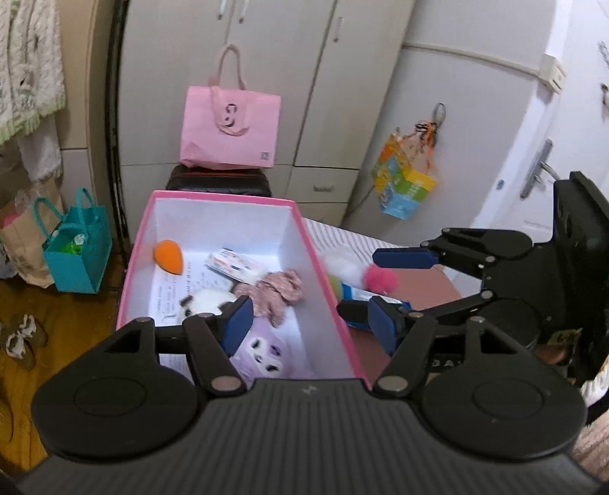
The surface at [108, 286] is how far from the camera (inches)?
Around 39.2 inches.
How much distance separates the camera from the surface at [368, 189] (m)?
Looks like 1.314 meters.
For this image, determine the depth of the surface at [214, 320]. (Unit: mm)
It's roughly 108 millimeters from the lens.
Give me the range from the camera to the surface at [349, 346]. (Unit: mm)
The camera is 247 millimeters from the surface at [349, 346].
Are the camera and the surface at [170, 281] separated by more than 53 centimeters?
Nope
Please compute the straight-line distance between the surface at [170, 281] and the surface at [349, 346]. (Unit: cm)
Roughly 26.3 centimeters in a straight line.
